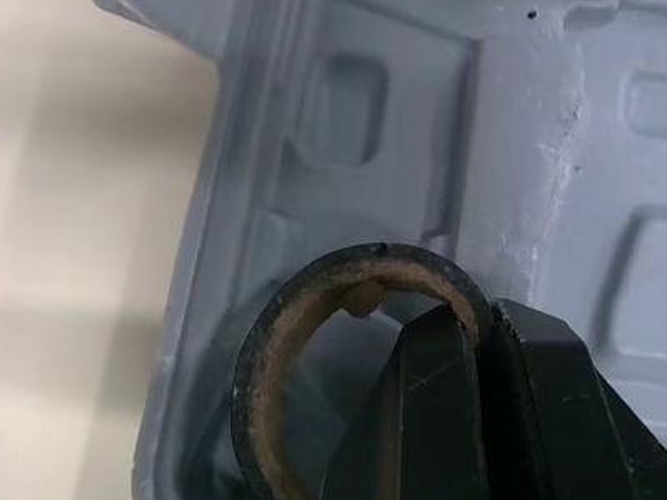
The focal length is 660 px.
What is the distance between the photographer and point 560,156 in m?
0.113

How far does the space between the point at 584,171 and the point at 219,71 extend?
0.223ft

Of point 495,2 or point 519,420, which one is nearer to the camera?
point 519,420

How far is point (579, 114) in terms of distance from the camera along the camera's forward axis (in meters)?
0.120

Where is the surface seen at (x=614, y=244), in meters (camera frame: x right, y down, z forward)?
(0.050, -0.001, 0.112)

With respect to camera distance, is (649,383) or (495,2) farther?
(495,2)

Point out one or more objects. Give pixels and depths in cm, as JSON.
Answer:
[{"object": "tape roll", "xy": [316, 290], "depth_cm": 10.1}]

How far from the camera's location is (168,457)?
0.100 m

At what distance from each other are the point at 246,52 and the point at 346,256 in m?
0.044

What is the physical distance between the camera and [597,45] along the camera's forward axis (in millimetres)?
124

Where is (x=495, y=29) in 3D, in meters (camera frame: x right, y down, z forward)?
(0.032, -0.043, 0.127)

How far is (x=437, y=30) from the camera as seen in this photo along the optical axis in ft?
0.419

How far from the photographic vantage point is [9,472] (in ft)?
0.400

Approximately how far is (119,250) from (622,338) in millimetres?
94

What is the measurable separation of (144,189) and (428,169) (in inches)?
2.19

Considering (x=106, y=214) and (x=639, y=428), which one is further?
(x=106, y=214)

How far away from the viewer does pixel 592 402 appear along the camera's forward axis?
0.065 meters

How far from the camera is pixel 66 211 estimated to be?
0.135 meters
